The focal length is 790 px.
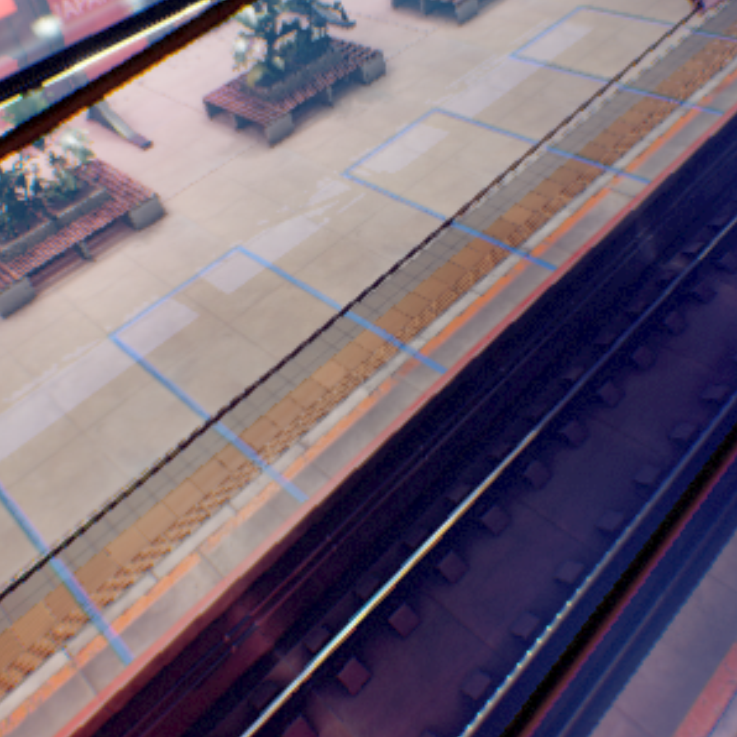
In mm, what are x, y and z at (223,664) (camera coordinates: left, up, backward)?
(1974, -3949, -11274)

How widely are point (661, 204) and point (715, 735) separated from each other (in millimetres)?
9968

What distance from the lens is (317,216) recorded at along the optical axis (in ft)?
52.8

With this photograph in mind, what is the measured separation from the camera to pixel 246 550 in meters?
11.2

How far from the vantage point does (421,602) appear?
38.2 ft

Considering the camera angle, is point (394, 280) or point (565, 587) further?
point (394, 280)

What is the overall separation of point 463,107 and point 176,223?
7118 mm

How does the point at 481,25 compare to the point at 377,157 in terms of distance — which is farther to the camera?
the point at 481,25

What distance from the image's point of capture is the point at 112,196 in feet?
55.5

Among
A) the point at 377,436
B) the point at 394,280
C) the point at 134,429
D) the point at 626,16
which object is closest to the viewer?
the point at 377,436

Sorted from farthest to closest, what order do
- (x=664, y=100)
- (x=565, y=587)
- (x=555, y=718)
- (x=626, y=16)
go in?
(x=626, y=16) → (x=664, y=100) → (x=565, y=587) → (x=555, y=718)

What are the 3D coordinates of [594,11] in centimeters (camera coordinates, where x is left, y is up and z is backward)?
(-600, 953, -2009)

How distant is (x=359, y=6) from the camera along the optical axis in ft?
75.1

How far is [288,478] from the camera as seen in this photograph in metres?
11.9

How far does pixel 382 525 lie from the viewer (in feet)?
40.9

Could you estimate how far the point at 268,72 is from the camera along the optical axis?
60.2 feet

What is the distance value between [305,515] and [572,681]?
408cm

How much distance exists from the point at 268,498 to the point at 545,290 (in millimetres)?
5838

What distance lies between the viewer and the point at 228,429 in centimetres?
1273

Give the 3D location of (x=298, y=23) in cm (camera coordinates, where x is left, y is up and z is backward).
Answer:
(161, 793, -1732)

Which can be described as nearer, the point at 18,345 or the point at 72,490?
the point at 72,490

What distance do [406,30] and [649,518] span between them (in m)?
15.3

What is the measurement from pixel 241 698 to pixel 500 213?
31.0ft
